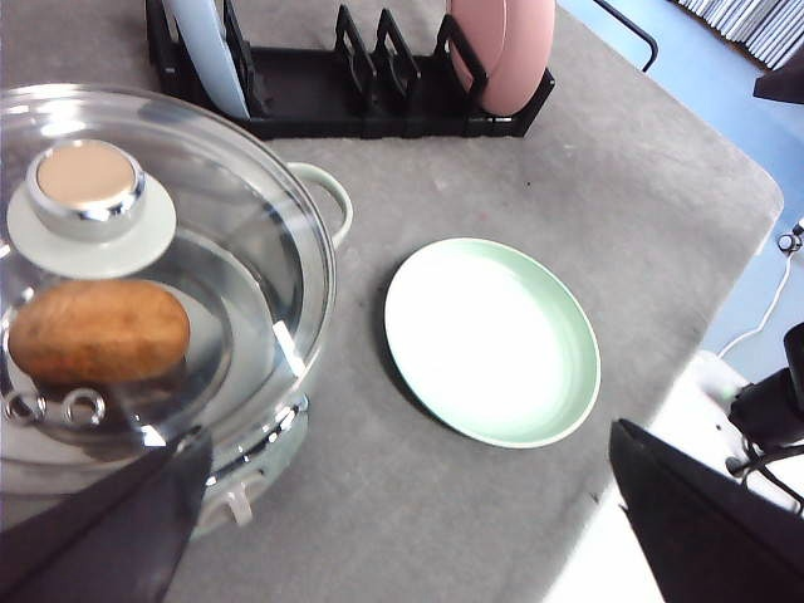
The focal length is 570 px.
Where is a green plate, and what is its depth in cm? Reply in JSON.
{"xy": [493, 343], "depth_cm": 52.1}
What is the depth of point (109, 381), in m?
0.334
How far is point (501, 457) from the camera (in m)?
0.463
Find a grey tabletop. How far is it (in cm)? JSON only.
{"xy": [653, 214], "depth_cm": 70.8}
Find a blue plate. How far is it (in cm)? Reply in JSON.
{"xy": [207, 52], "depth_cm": 44.1}
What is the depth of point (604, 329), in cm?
57.7
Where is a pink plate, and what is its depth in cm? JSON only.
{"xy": [509, 52], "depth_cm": 56.5}
